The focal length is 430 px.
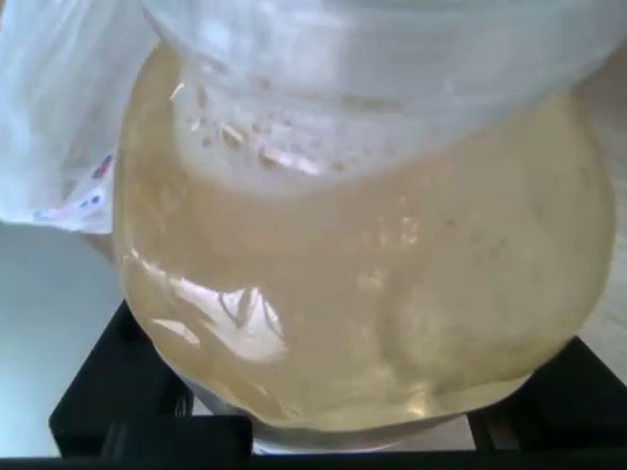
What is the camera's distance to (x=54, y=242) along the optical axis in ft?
4.82

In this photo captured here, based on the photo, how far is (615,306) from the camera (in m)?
0.25

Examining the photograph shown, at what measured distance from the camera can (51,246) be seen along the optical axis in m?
1.47

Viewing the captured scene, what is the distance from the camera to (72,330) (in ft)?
4.38

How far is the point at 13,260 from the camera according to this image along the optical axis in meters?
1.52

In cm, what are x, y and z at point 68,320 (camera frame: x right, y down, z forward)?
(-81.8, 28.7, 135.3)

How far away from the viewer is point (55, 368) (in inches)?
52.29

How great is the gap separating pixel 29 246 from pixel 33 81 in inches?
55.37

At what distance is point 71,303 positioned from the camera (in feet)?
4.48

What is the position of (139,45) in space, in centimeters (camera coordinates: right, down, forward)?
(-17.6, -19.3, 41.4)

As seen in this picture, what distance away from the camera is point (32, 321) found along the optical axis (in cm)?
141.5

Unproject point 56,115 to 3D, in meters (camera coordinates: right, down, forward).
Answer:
(-0.240, -0.112, 0.377)

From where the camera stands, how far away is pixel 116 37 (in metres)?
0.40

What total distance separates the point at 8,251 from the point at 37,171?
4.902ft
